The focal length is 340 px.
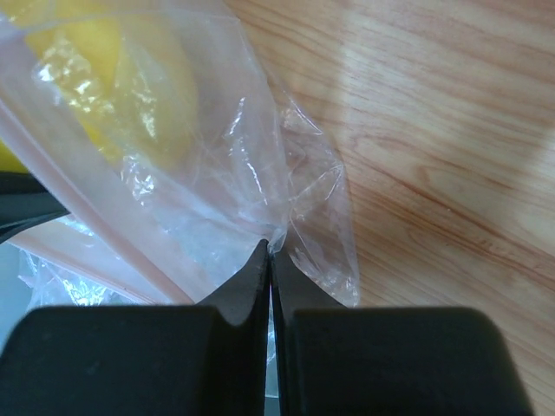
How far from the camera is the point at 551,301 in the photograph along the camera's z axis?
9.9 cm

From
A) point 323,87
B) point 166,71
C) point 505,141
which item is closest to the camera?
point 505,141

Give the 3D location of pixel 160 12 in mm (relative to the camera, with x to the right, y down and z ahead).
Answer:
(-45, -77, 131)

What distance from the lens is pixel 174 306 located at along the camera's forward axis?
3.4 cm

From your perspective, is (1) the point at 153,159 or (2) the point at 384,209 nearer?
(2) the point at 384,209

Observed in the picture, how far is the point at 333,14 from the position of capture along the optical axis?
103 millimetres

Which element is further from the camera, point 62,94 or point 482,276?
point 62,94

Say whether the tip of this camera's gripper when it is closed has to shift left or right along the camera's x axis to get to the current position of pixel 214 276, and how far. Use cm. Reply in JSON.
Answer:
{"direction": "left", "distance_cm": 2.8}

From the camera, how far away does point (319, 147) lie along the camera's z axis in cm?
12.2

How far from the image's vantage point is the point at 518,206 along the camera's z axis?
9.5cm

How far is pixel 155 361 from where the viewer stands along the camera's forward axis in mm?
30

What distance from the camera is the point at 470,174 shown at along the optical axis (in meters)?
0.10

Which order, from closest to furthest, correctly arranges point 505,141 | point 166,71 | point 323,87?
point 505,141, point 323,87, point 166,71

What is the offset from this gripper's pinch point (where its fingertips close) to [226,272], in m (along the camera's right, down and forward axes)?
(-0.021, 0.011, 0.010)

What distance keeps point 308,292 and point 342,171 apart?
0.05m

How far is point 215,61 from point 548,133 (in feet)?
0.36

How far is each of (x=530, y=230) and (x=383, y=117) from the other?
0.176ft

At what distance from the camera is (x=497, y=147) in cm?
9.3

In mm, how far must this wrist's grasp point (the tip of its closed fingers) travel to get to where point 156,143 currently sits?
72

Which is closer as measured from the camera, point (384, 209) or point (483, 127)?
point (483, 127)

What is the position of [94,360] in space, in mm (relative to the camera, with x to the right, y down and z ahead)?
(-16, 14, 30)

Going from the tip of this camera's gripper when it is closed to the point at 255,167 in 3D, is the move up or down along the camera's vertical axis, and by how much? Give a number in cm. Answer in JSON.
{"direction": "up", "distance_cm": 3.6}

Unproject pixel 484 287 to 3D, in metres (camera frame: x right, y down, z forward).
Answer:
(0.068, 0.026, 0.108)

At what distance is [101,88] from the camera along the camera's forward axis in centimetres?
15.5

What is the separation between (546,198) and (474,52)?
0.04 meters

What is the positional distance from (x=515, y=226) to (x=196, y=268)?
13.0cm
